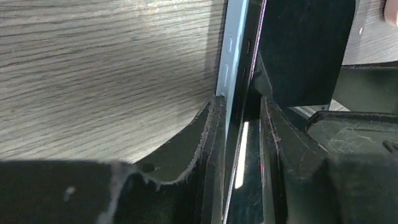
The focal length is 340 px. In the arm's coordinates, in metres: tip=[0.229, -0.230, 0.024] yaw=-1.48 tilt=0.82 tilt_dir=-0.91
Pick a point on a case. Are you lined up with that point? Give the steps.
Case: pixel (235, 28)
Spot straight below the gripper: (242, 104)
Offset right in the image ~ -0.001 m
Offset up in the image ~ 0.036 m
Image right, in the arm's axes = (cos(yaw), sin(yaw)) = (cos(-1.48), sin(-1.48)) = (0.091, -0.996)
Image up, in the arm's axes = (-sin(yaw), cos(yaw)) = (0.996, 0.091)
Move = offset right * image right + offset up * image up = -0.001 * (0.091, -0.996) + 0.036 * (0.996, 0.091) = (0.036, 0.004) m
Goal = tip + move = (0.229, -0.230) + (0.036, 0.004) = (0.265, -0.226) m
Distance to move = sqrt(0.036**2 + 0.004**2) = 0.036 m
Lined up (within 0.02 m)? 0.036 >= 0.02, so no
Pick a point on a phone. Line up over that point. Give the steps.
Phone: pixel (308, 35)
Spot straight below the gripper: (242, 104)
Offset right in the image ~ 0.032 m
Offset up in the image ~ 0.027 m
Image right, in the arm's axes = (cos(yaw), sin(yaw)) = (cos(-1.48), sin(-1.48)) = (0.091, -0.996)
Image up, in the arm's axes = (-sin(yaw), cos(yaw)) = (0.996, 0.091)
Move = offset right * image right + offset up * image up = 0.032 * (0.091, -0.996) + 0.027 * (0.996, 0.091) = (0.030, -0.029) m
Goal = tip + move = (0.229, -0.230) + (0.030, -0.029) = (0.259, -0.259) m
Distance to move = sqrt(0.030**2 + (-0.029)**2) = 0.042 m
Lined up before the move (within 0.02 m)? 0.042 >= 0.02, so no
